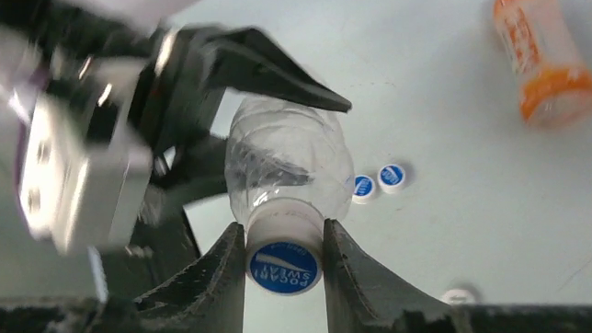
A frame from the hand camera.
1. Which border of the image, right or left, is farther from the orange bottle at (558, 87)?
left
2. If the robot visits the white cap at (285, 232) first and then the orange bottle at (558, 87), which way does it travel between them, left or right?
right
